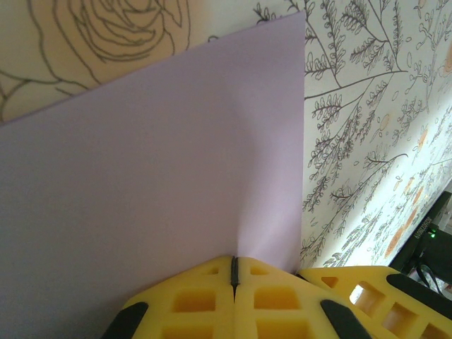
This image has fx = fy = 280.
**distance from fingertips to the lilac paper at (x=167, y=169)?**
Something like 4.9 cm.

